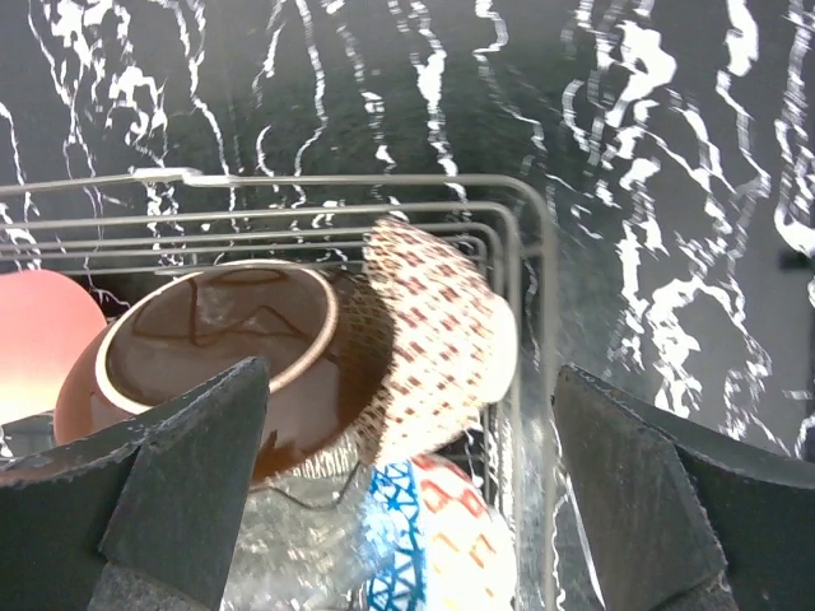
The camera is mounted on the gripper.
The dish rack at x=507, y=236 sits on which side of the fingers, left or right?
right

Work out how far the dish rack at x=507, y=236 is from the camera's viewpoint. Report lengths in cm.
30.5

